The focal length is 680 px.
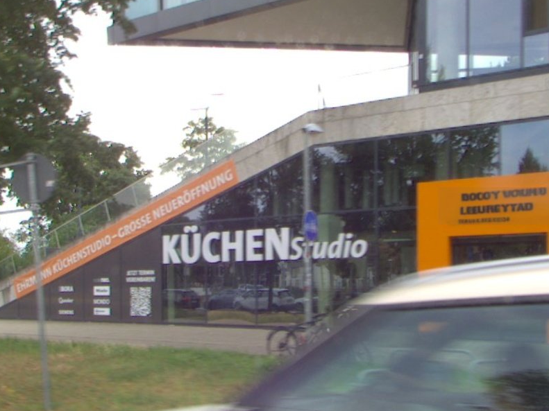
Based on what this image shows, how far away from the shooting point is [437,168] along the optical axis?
97.8 ft

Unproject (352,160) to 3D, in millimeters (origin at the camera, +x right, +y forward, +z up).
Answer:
(3319, 29746, 1790)

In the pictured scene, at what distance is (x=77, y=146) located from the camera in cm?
1083

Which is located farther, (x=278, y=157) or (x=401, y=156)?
(x=401, y=156)

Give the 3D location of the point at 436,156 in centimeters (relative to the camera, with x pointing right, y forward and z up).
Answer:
(663, 2886, 186)

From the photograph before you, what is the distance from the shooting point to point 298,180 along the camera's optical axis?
34870mm

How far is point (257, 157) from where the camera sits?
71.2 feet

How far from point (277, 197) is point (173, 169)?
2701 cm

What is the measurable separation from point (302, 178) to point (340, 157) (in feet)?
7.11

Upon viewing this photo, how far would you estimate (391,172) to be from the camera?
29157 mm

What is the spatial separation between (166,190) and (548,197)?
12.3 metres

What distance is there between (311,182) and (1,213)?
89.1ft

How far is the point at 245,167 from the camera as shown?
21.9 m

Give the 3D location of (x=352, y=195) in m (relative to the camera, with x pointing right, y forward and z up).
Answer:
(3.15, 28.13, 0.35)

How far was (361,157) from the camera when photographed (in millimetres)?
29247

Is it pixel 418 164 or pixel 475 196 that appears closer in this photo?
pixel 475 196

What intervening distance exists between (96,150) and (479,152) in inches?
928

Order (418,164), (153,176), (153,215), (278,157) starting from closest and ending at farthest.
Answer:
1. (278,157)
2. (153,215)
3. (418,164)
4. (153,176)

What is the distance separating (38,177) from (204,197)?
47.5 feet

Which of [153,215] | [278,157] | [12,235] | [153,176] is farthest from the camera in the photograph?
[153,176]

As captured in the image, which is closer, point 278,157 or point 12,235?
point 278,157

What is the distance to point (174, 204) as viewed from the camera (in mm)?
23383

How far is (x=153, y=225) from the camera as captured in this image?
78.2 feet
